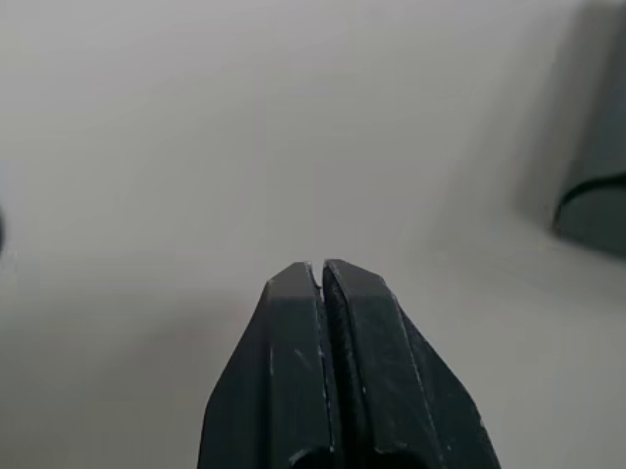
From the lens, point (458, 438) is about 6.2 centimetres away.
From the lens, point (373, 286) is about 8.0 centimetres away.
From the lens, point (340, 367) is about 6.9 centimetres away.
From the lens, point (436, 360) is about 7.0 centimetres away.
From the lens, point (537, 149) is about 19.7 centimetres away.
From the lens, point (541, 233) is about 17.8 centimetres away.
